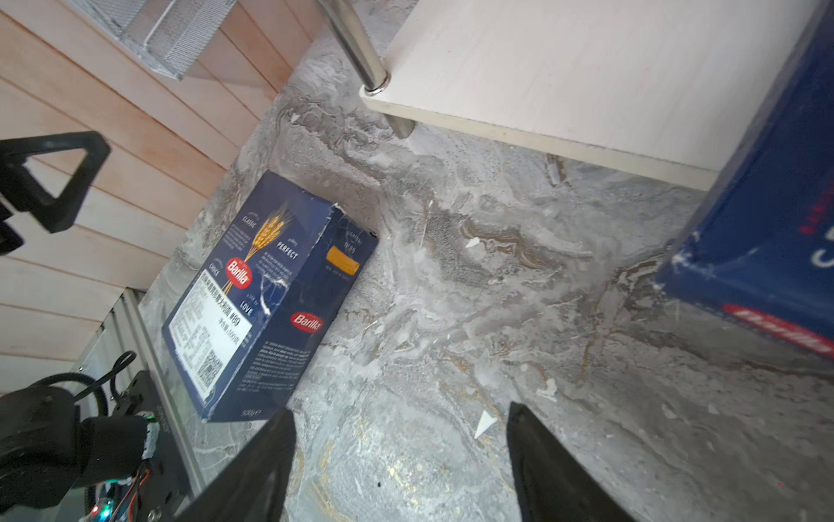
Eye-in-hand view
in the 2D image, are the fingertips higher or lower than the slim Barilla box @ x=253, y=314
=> lower
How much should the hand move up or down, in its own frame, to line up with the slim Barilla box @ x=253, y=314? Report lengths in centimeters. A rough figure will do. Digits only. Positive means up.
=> -6
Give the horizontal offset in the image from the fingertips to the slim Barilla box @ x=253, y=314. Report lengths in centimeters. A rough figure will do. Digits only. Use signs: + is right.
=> -13
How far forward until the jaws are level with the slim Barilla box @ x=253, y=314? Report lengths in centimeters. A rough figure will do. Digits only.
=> 14
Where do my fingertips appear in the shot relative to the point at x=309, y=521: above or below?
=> above
